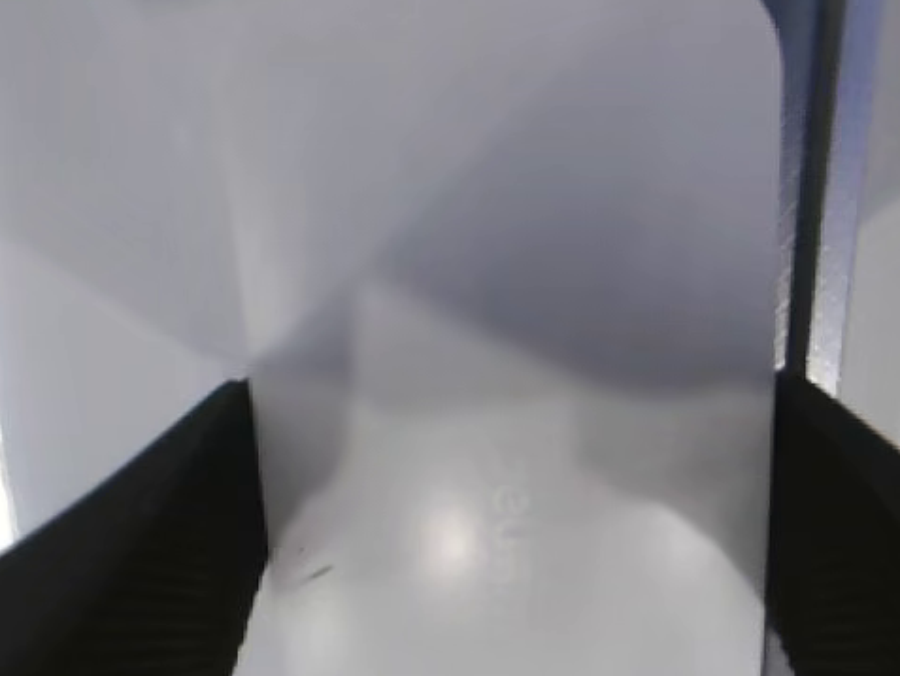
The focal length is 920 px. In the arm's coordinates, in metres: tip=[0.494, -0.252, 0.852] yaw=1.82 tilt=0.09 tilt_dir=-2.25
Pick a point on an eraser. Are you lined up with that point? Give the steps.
Eraser: at (512, 199)
Going straight down, the gripper lands at: (504, 433)
Error right in the picture: about 0.001 m
Error up in the picture: about 0.034 m
Picture right, in the arm's axes = (cos(yaw), sin(yaw)) = (cos(1.82), sin(1.82)) = (-0.247, 0.969)
Picture up, in the arm's axes = (-sin(yaw), cos(yaw)) = (-0.969, -0.247)
Move = error right * picture right + error up * picture up = 0.001 * (-0.247, 0.969) + 0.034 * (-0.969, -0.247) = (-0.033, -0.007) m
New position = tip + move = (0.494, -0.252) + (-0.033, -0.007) = (0.461, -0.259) m
Length of the move = sqrt((-0.033)^2 + (-0.007)^2) = 0.034 m
Lined up (within 0.02 m)? 0.034 >= 0.02, so no
